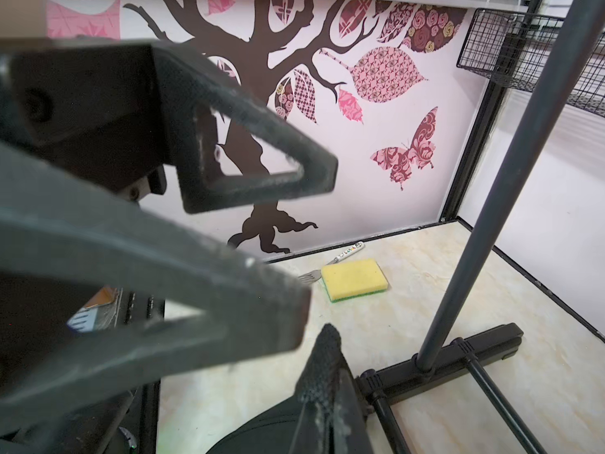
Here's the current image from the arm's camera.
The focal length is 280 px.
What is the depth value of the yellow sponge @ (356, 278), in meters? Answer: 0.539 meters.
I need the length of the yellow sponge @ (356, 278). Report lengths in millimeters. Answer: 119 millimeters.
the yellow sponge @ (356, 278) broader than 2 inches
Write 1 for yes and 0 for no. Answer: 1
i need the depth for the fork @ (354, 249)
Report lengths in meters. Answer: 0.621 meters.
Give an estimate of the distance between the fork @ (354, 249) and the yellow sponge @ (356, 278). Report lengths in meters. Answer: 0.096 meters.
